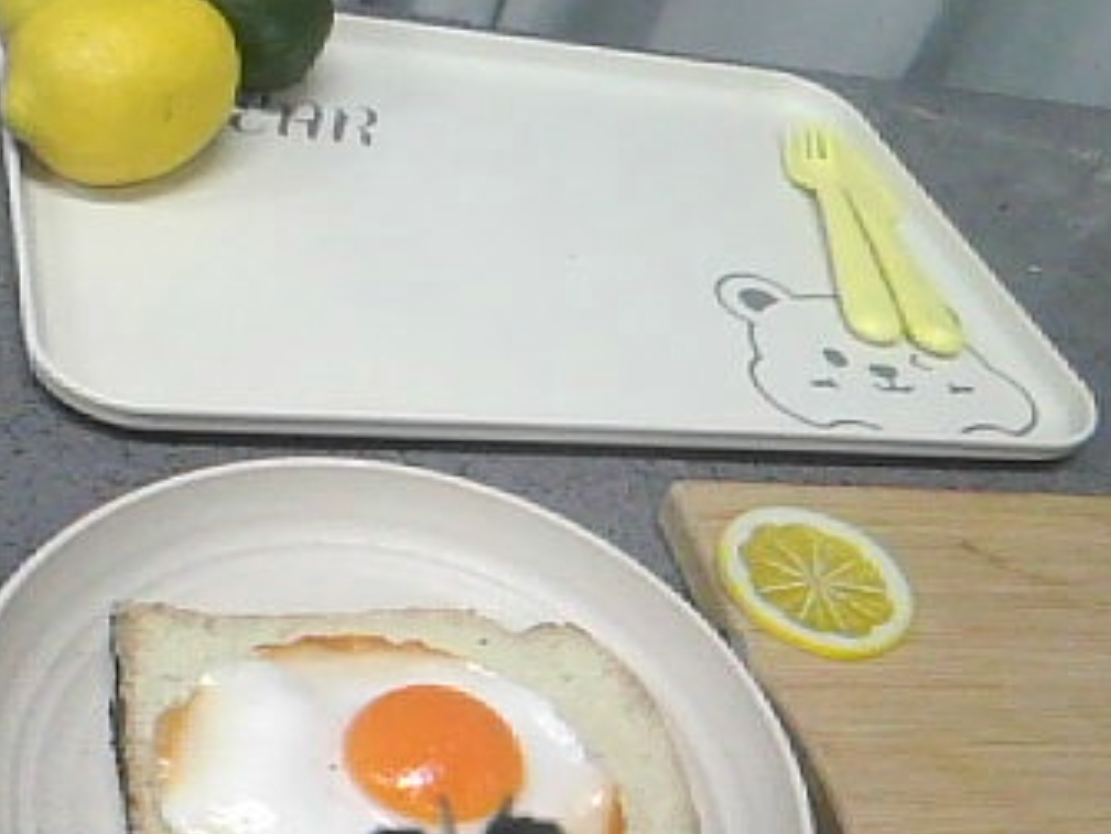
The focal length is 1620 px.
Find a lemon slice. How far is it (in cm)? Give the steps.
Location: (808, 577)
Edge pixels: (722, 535), (908, 628)
Size in the image = √((908 - 722)² + (628 - 535)²) = 208 px
Actual size ≈ 5.8 cm
Distance from the camera = focal length · actual size / size in the image = 1620 · 5.8 / 208 = 45.2 cm
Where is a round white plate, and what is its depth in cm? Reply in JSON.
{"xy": [256, 534], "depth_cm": 42.2}
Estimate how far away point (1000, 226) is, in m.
0.696
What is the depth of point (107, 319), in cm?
48.9
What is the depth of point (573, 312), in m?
0.556
